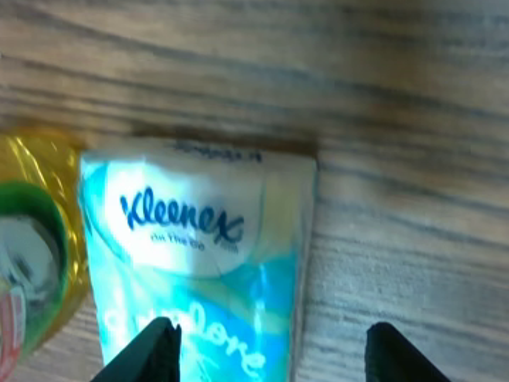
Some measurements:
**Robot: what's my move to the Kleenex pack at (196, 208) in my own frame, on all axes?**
left 0.02 m, up 0.02 m, forward 0.02 m

